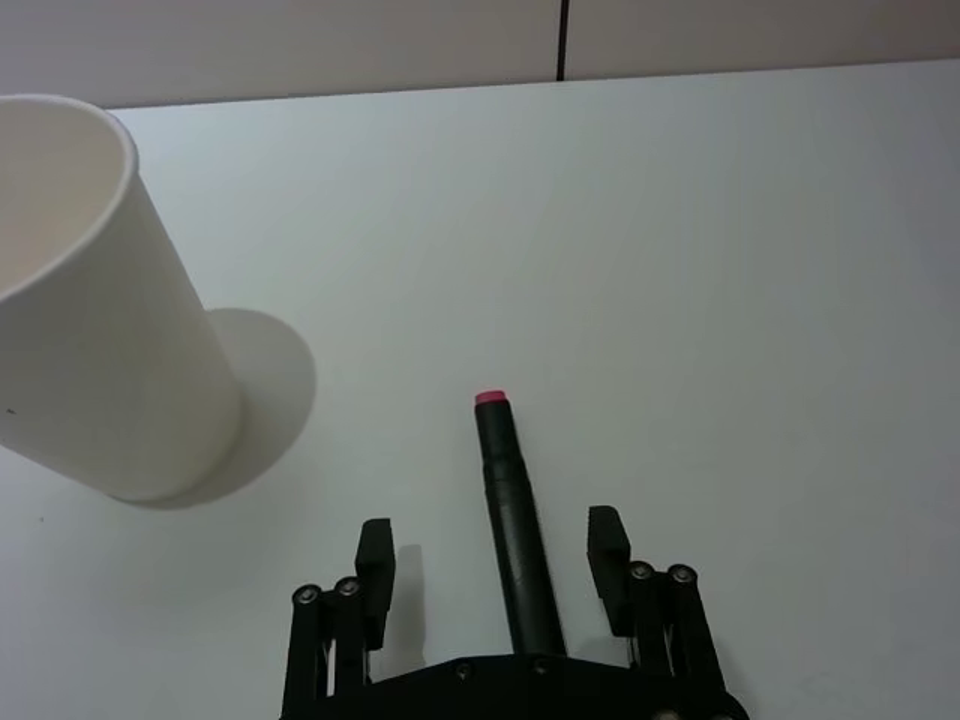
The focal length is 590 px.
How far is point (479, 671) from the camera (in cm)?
11.7
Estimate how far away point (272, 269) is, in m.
0.283
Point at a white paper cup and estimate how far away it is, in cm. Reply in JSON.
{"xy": [92, 302], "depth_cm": 14.0}
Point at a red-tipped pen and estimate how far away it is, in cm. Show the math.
Position in the image: (507, 501)
Edges: (492, 530), (537, 520)
Size in pixels = √((537 − 492)² + (530 − 520)²) = 46 px
Actual size ≈ 1.6 cm
Distance = focal length × actual size / size in pixels = 590 × 1.6 / 46 = 20.5 cm
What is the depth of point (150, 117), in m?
0.355
